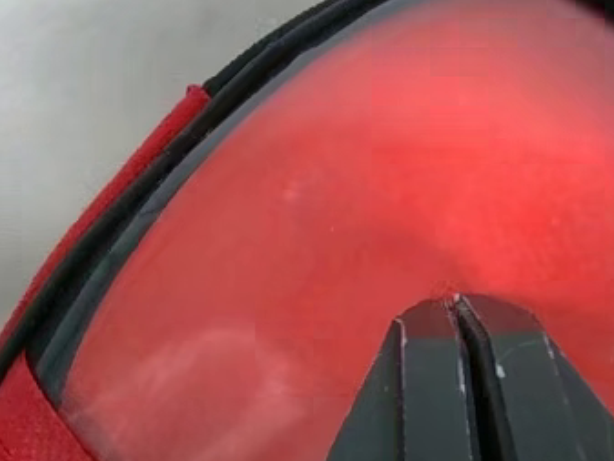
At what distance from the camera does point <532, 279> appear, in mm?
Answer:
113 millimetres.
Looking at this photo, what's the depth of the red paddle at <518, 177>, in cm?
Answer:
Maybe 11.7 centimetres.
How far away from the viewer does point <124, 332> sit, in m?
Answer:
Estimated at 0.119 metres.
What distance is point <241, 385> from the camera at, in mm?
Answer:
113 millimetres, roughly.
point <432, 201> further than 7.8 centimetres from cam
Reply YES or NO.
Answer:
YES.
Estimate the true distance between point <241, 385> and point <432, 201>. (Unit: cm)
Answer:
It's about 4.3 centimetres.
